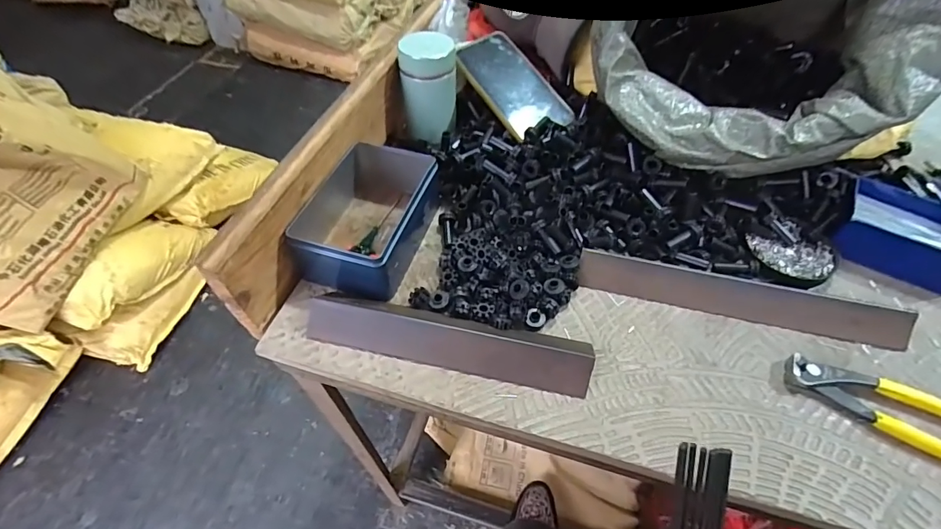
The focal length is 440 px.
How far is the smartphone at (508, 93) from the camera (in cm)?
52.7
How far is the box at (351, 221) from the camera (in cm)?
43.8
